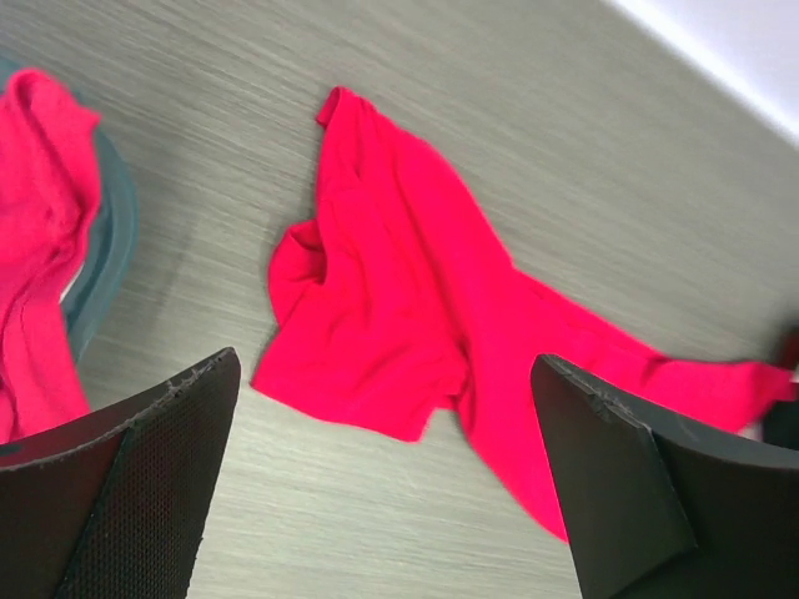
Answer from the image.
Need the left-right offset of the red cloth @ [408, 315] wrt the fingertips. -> right 1.1 cm
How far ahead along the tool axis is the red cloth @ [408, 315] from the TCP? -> approximately 16.8 cm
